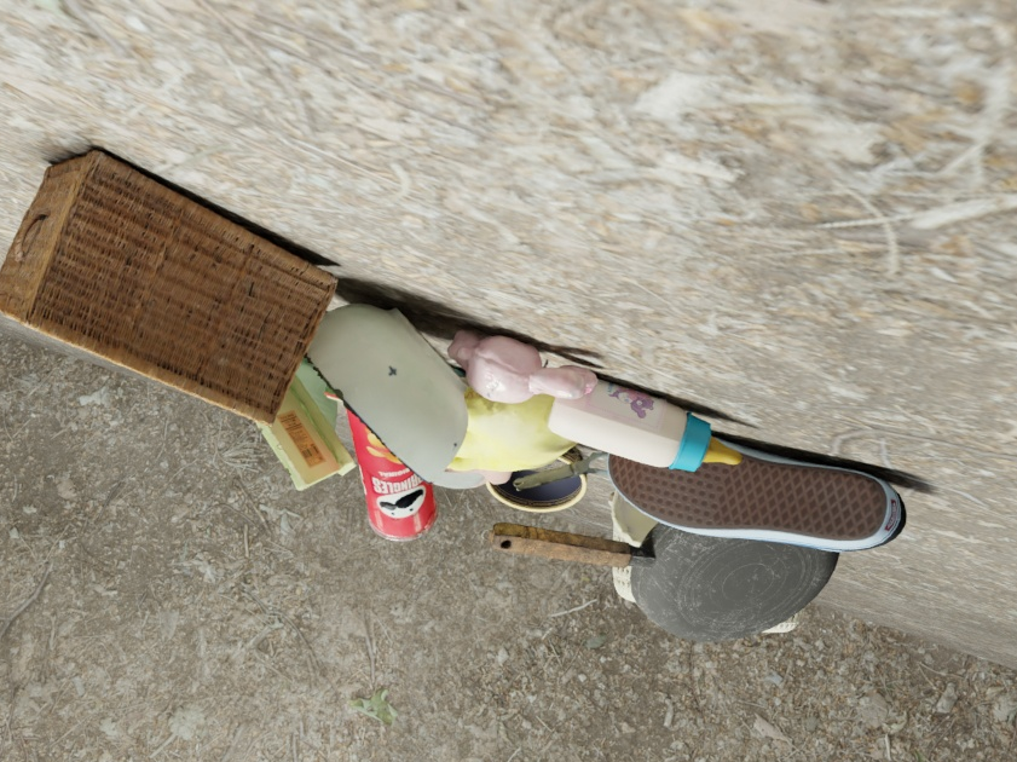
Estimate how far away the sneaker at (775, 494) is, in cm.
92.0
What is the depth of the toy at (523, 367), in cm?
80.4
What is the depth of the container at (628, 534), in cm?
127.8
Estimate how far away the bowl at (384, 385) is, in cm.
83.3
